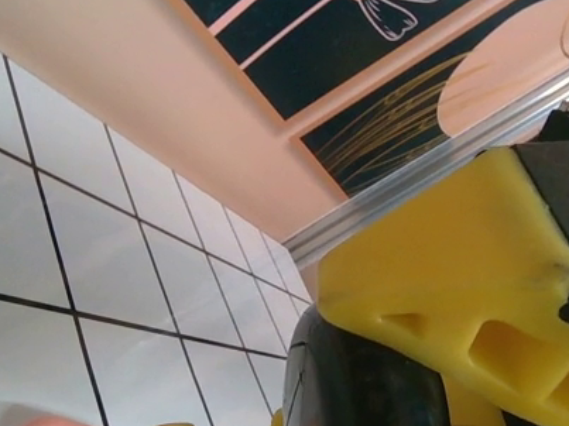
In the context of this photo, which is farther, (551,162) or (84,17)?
(84,17)

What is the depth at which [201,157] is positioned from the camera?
24.14 inches

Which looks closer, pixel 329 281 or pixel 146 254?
pixel 329 281

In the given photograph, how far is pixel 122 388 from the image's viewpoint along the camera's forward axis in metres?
0.294

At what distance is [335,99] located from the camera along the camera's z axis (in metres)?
0.632

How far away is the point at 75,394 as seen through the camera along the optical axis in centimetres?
26.1

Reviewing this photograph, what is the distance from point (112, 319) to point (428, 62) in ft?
1.575

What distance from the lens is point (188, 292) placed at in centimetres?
43.4

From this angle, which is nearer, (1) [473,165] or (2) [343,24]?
(1) [473,165]

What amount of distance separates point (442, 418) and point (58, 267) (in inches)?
10.64

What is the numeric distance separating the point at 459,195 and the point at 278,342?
0.485 m

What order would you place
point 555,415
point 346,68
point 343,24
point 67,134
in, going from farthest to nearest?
point 346,68
point 343,24
point 67,134
point 555,415

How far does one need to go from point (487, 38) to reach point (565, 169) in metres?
0.629

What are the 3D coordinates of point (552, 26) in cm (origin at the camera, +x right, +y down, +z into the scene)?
(33.2, -23.1, 68.3)

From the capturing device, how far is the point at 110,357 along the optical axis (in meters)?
0.301

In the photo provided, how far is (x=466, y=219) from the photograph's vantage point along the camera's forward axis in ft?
0.271

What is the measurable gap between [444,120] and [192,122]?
371 millimetres

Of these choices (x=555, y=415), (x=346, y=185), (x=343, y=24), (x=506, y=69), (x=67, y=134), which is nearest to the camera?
(x=555, y=415)

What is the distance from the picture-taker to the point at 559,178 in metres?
0.086

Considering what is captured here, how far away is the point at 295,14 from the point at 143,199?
21.4 cm

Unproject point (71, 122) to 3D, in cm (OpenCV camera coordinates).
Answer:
(-15.6, -6.6, 42.2)

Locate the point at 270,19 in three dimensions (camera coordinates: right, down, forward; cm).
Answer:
(-1.2, -17.0, 50.2)

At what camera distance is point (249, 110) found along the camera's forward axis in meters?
0.588
